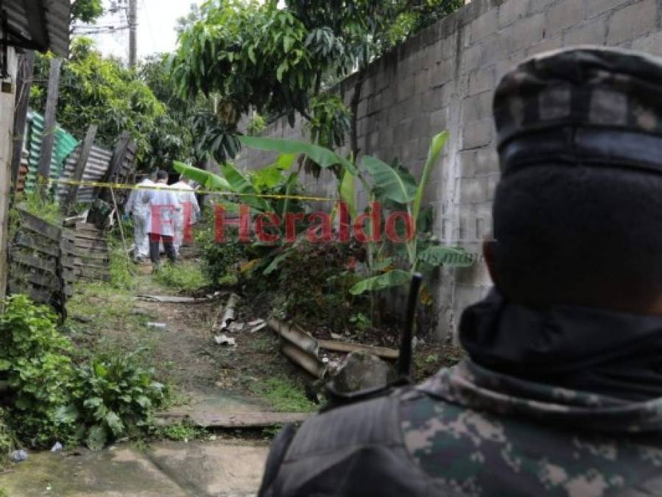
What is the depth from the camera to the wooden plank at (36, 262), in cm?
548.0
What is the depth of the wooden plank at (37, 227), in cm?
563.7
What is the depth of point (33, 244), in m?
5.516
